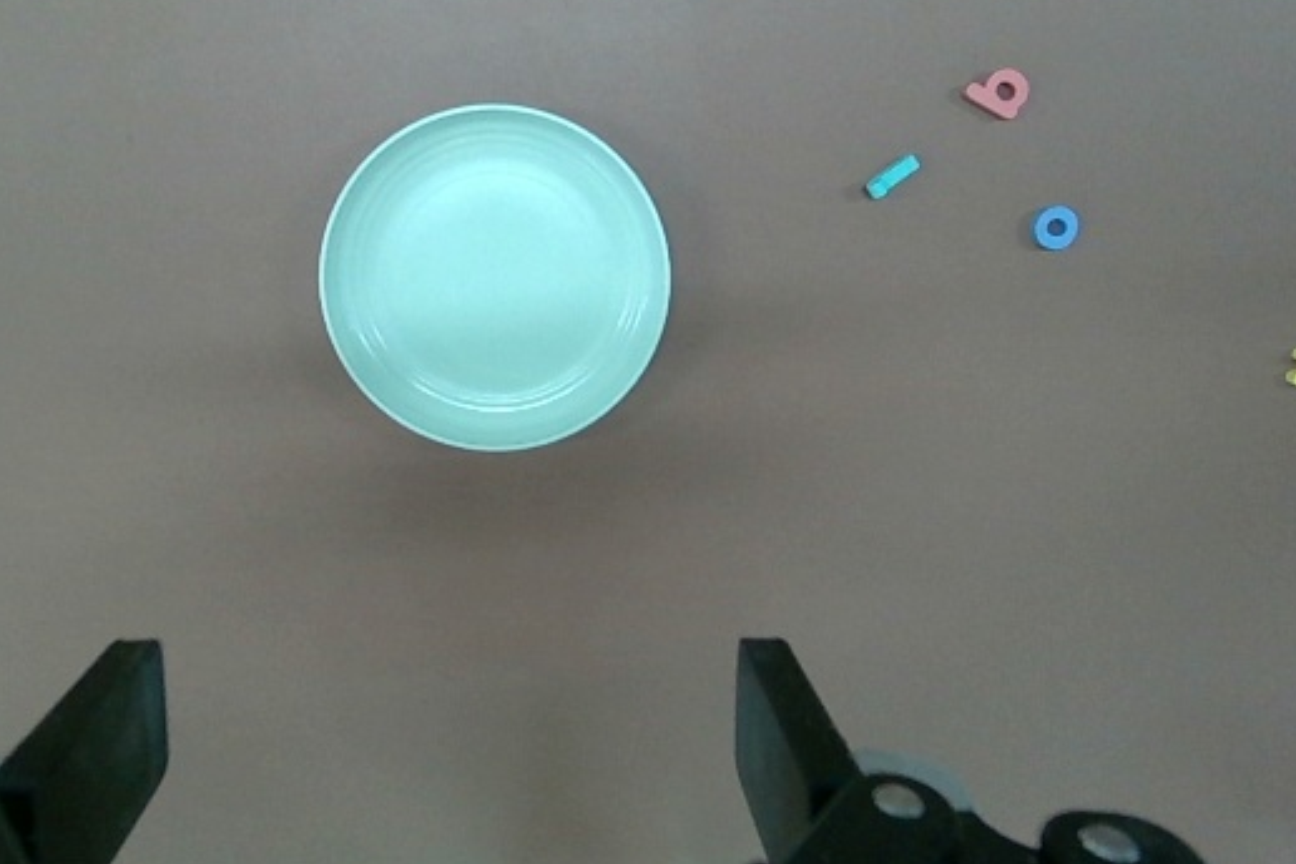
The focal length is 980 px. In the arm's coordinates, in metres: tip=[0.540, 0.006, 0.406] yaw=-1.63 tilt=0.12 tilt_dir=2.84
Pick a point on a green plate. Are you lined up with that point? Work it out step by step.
Green plate: pixel (493, 270)
Going straight down, the gripper lands at: (517, 258)
Error right in the image: about -0.014 m
Error up in the image: about -0.006 m
Image right, in the arm's axes = (cos(yaw), sin(yaw)) = (cos(-1.63), sin(-1.63)) = (-0.059, -0.998)
Image up, in the arm's axes = (-sin(yaw), cos(yaw)) = (0.998, -0.059)
Move = error right * image right + error up * image up = -0.014 * (-0.059, -0.998) + (-0.006) * (0.998, -0.059) = (-0.005, 0.014) m
Goal = tip + move = (0.540, 0.006) + (-0.005, 0.014) = (0.535, 0.020) m
Distance to move = sqrt((-0.005)^2 + 0.014^2) = 0.015 m
Lined up (within 0.02 m)? 0.015 < 0.02, so yes
